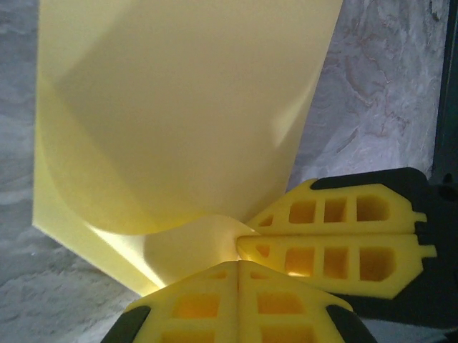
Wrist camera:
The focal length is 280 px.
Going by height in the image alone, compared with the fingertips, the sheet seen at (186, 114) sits higher.
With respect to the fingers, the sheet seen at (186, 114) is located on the left.
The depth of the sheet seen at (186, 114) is 8.1 cm.
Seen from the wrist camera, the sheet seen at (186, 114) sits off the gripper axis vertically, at 5.2 cm up.
